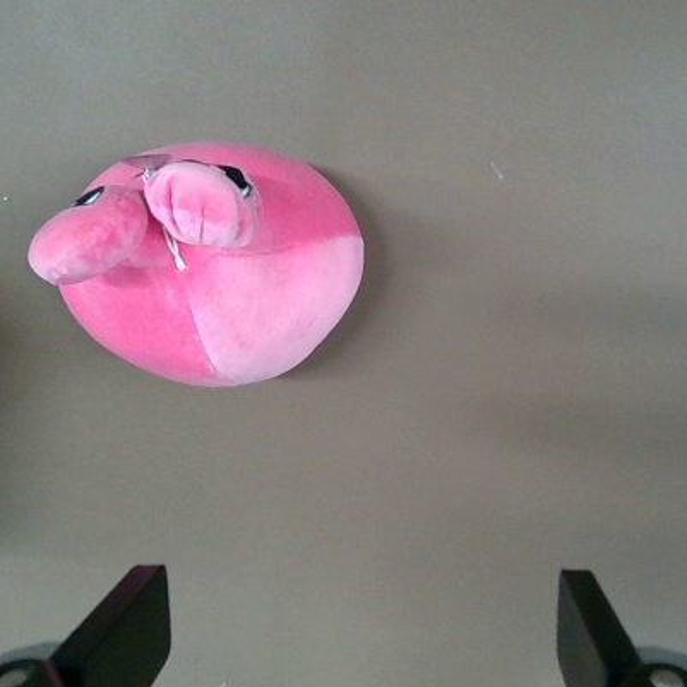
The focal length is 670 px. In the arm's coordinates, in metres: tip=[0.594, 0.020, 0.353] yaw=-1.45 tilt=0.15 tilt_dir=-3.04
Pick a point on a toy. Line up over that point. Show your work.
Toy: at (208, 261)
Going straight down, the gripper lands at: (396, 304)
Error right in the picture ≈ -0.096 m
Error up in the picture ≈ 0.054 m
Picture right, in the arm's axes = (cos(yaw), sin(yaw)) = (cos(-1.45), sin(-1.45)) = (0.121, -0.993)
Picture up, in the arm's axes = (-sin(yaw), cos(yaw)) = (0.993, 0.121)
Move = error right × picture right + error up × picture up = -0.096 × (0.121, -0.993) + 0.054 × (0.993, 0.121) = (0.042, 0.102) m
Target = tip + move = (0.594, 0.020) + (0.042, 0.102) = (0.636, 0.122) m
Distance to move = √(0.042² + 0.102²) = 0.110 m
Lined up before moving (within 0.02 m)? 0.110 ≥ 0.02, so no
